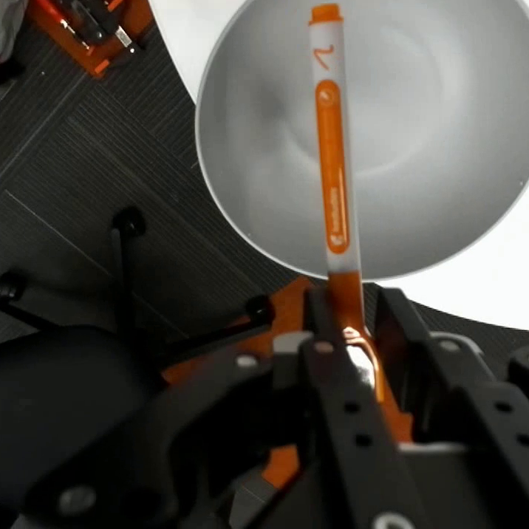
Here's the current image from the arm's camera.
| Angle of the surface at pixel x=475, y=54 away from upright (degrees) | 32 |
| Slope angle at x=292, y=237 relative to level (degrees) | 75 |
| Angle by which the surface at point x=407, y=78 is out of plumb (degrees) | 83 |
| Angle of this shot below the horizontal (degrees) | 56 |
